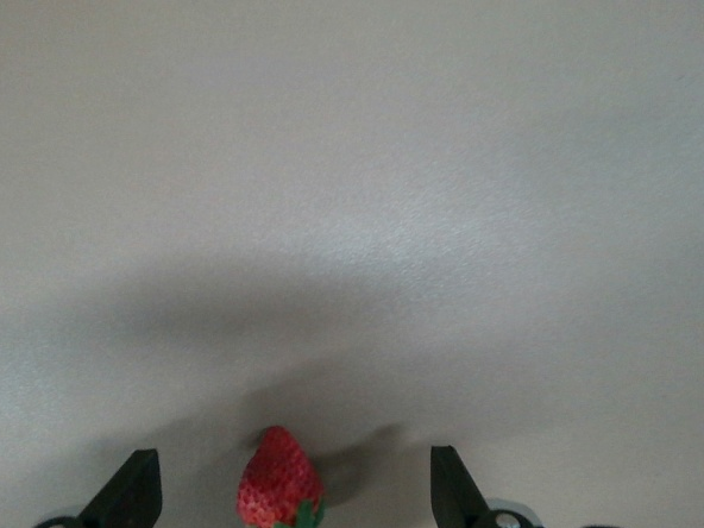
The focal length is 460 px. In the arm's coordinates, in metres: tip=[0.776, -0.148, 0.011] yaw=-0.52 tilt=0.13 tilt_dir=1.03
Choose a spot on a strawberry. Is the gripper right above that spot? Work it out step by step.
Strawberry: at (280, 498)
Going straight down, the gripper lands at: (296, 452)
Gap right in the image ≈ -0.005 m
Gap up in the image ≈ -0.013 m
Image right, in the arm's axes = (cos(yaw), sin(yaw)) = (cos(-0.52), sin(-0.52)) = (0.868, -0.497)
Image up, in the arm's axes = (-sin(yaw), cos(yaw)) = (0.497, 0.868)
Move = gap right × image right + gap up × image up = -0.005 × (0.868, -0.497) + (-0.013) × (0.497, 0.868) = (-0.011, -0.009) m
Goal = tip + move = (0.776, -0.148) + (-0.011, -0.009) = (0.765, -0.157) m
Length of the move = √((-0.011)² + (-0.009)²) = 0.014 m
Lined up (within 0.02 m)? 0.014 < 0.02, so yes
